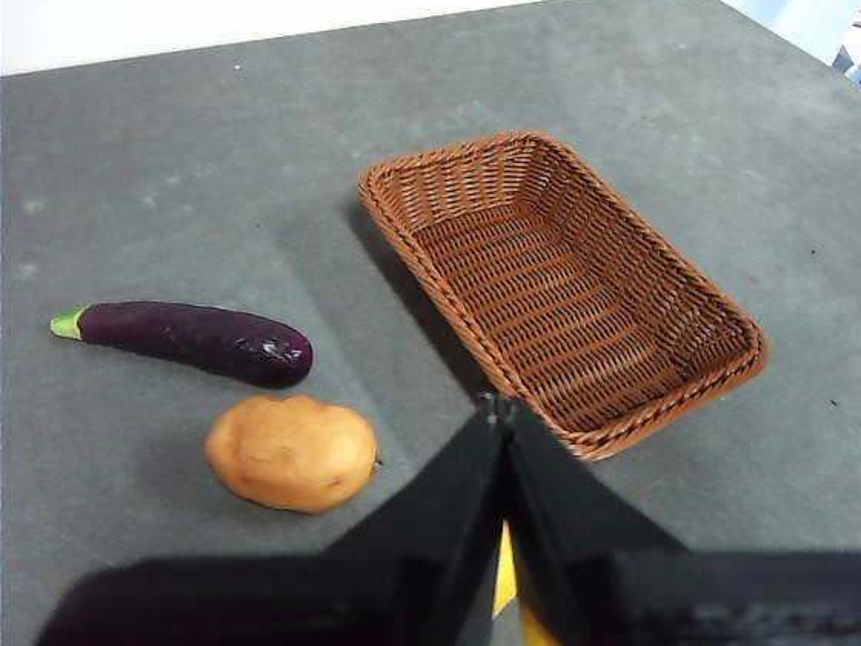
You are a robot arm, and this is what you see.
Could you tell me whether the eggplant at (191, 339) would fit into a gap 9 cm wide?
Yep
Of the table at (185, 154) and the eggplant at (191, 339), which one is farther from the camera?
The table
Kindly provide the distance between the table at (185, 154) and the eggplant at (191, 339). Give it in centimetres.
25.0 cm
What's the overall length of the eggplant at (191, 339)? Give it in centimetres.
15.2 cm
